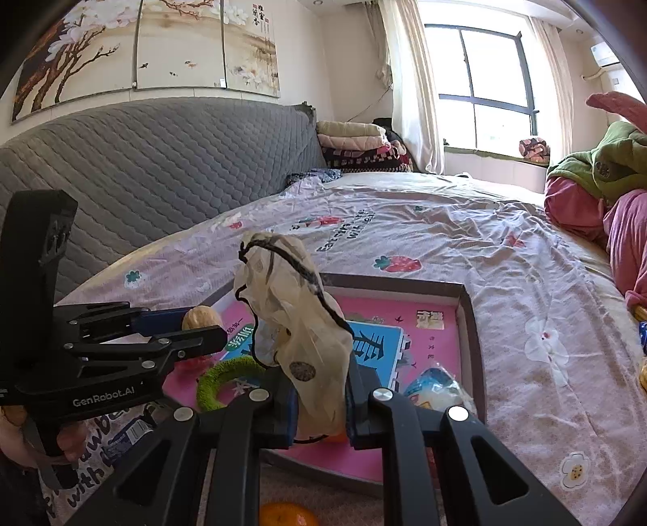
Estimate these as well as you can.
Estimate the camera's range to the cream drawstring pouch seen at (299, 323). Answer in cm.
7.8

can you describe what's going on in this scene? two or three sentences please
a black gripper is in front of a cream fabric pouch with dark trim, over a pink tray with a dark frame that sits on a bed. the bed has a patterned sheet, and there's folded bedding near the window. a grey quilted headboard and floral wall art are on the left.

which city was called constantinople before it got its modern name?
istanbul

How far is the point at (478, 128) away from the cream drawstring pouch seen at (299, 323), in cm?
353.9

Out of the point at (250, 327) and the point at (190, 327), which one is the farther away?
point at (250, 327)

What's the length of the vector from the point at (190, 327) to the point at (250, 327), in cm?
13.0

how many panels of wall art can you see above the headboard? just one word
three

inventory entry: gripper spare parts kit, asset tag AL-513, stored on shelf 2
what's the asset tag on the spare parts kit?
the asset tag is AL-513.

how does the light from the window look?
bright and washed out

